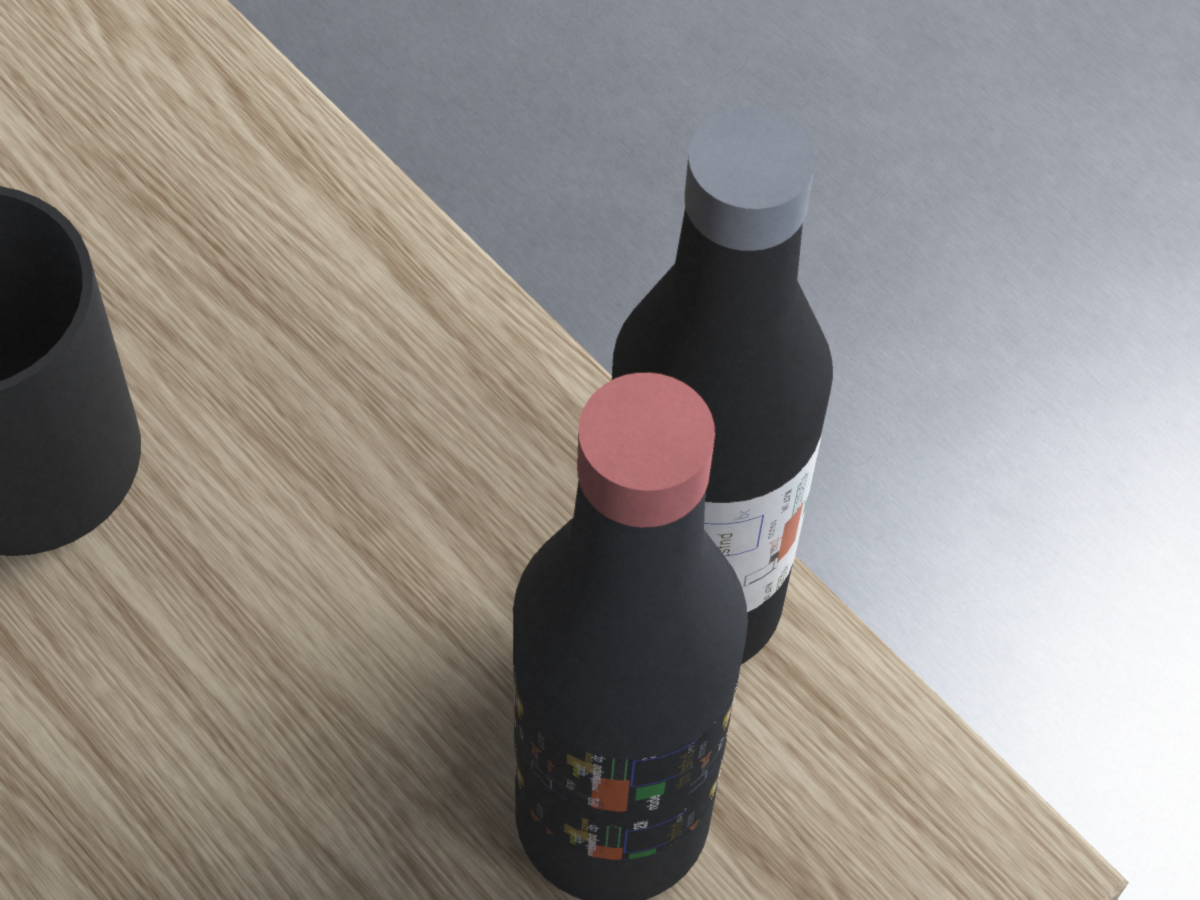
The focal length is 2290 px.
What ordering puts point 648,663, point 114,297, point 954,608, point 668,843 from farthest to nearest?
point 954,608 → point 114,297 → point 668,843 → point 648,663

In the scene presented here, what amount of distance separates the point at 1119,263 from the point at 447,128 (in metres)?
0.512

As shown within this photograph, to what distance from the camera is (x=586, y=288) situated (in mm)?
1666

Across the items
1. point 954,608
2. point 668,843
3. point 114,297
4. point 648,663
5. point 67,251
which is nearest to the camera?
point 648,663

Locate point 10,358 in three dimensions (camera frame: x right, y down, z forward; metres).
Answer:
(-0.199, -0.031, 0.773)

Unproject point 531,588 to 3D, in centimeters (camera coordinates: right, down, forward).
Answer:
(-1.7, 3.5, 57.2)

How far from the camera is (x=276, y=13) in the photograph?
5.861 feet

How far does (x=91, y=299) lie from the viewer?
676 mm

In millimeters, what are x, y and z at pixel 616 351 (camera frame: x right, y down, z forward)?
(4, -27, 620)

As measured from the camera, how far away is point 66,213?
809 mm

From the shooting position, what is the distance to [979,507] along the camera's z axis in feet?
5.199

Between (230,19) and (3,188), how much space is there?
0.185 metres

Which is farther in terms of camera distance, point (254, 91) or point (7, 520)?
point (254, 91)

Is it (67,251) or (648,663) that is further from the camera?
(67,251)

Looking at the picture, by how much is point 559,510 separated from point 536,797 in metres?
0.137

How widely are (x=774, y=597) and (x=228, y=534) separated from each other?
0.181 meters

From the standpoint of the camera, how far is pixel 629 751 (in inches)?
23.01

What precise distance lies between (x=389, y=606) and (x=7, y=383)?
0.146m

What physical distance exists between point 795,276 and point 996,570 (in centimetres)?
101.9

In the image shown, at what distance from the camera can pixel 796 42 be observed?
5.860 ft

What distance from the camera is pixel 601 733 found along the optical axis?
22.69 inches

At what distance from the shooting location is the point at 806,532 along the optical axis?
5.155 feet
